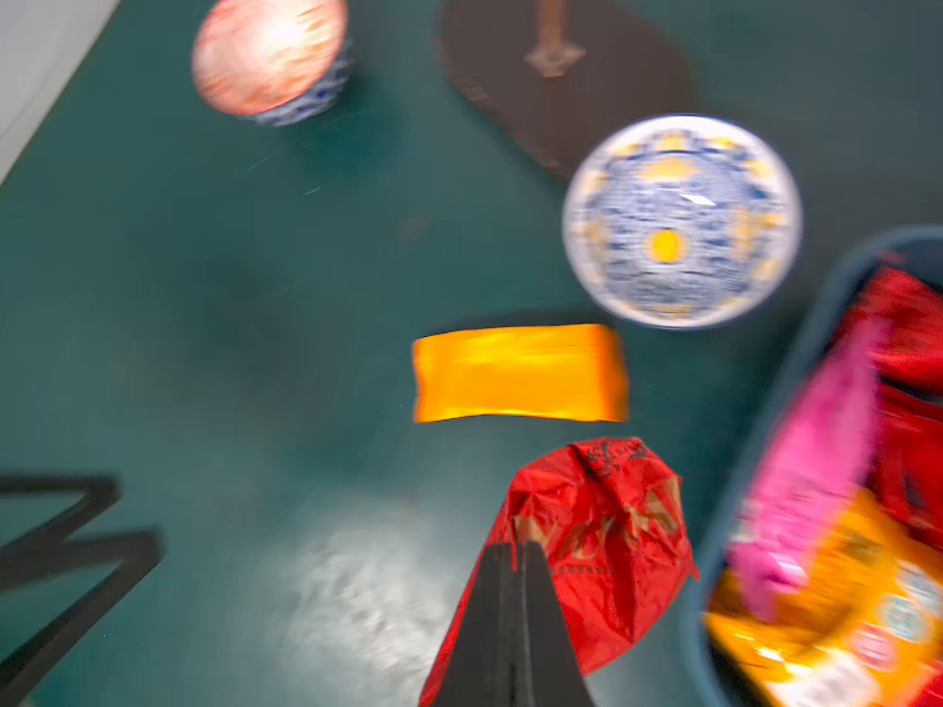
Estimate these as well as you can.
Where along the depth axis is the magenta bag seen at column 815, row 462, counting from the camera?
0.192 meters
Would a ruler show the blue-patterned bowl seen at column 682, row 203 as wider than 0.1 meters?
yes
longest dimension the magenta bag seen at column 815, row 462
0.153 meters
the depth at the blue-patterned bowl seen at column 682, row 203?
0.278 meters
